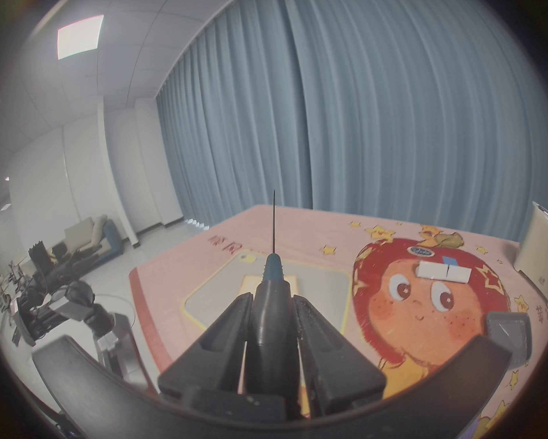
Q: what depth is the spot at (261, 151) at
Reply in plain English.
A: From where the picture was taken, the spot at (261, 151) is about 118.4cm away.
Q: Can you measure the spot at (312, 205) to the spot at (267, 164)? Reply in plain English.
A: The vector from the spot at (312, 205) to the spot at (267, 164) has a length of 50.3cm.
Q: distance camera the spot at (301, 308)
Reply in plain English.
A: The spot at (301, 308) lies at roughly 7.1cm from the camera.
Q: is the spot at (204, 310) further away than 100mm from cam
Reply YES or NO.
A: YES
